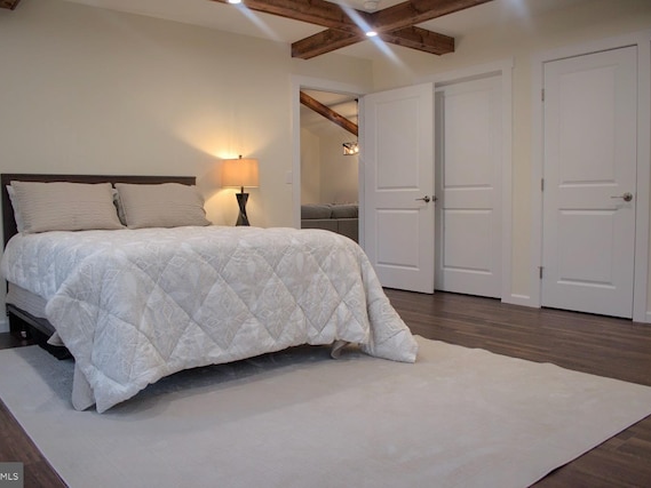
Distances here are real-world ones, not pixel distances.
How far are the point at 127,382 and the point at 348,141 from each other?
29.0ft

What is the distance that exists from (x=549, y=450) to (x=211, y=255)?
61.9 inches

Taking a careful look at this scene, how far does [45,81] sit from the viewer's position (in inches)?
152

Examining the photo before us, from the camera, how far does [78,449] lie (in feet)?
6.22

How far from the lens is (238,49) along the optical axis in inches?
192

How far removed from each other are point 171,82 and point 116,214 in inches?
50.1

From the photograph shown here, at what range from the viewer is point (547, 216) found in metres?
4.52

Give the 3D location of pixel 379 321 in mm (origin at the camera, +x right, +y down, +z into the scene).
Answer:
(286, 415, 3032)

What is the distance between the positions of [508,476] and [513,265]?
325 cm

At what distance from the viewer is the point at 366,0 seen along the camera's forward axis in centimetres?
397

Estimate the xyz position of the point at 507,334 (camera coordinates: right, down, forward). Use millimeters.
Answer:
(1147, 570, 3613)

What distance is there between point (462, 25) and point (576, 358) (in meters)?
2.98

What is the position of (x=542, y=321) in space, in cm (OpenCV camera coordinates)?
(152, 54, 401)

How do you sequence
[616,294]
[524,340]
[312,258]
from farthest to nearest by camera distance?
[616,294]
[524,340]
[312,258]

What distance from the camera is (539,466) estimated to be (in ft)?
5.87

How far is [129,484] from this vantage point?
1662mm

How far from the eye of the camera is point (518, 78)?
4670 millimetres

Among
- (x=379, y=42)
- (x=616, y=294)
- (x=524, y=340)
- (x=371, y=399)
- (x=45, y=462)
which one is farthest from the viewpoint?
(x=379, y=42)

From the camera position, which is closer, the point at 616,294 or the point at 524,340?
the point at 524,340

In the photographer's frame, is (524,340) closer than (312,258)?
No

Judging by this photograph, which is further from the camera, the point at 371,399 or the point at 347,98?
the point at 347,98

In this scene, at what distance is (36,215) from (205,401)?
1869mm

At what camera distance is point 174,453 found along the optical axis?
73.7 inches
